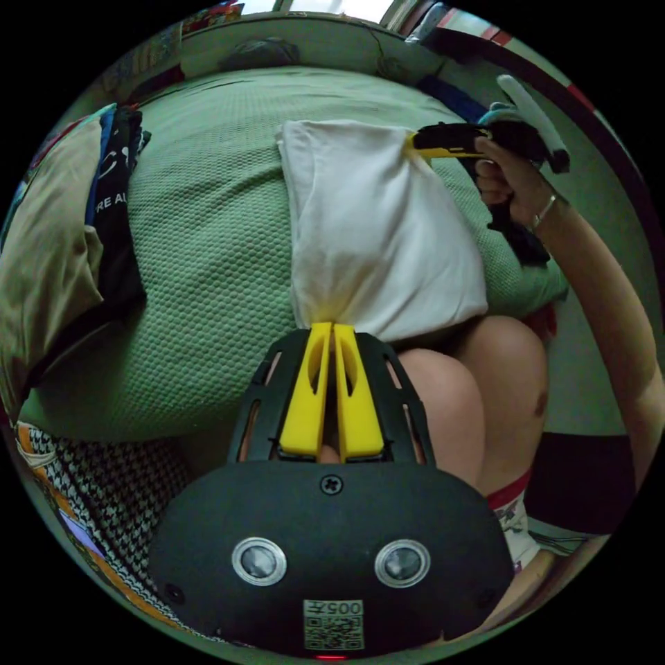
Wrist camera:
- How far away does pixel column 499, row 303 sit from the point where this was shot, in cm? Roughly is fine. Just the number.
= 29
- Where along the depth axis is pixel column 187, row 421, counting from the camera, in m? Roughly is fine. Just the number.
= 0.18
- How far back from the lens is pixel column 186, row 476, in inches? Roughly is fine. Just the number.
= 19
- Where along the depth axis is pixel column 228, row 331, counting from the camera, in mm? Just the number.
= 187
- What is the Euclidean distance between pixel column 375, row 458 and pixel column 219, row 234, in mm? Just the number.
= 255
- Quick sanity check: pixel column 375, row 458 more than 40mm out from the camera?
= Yes
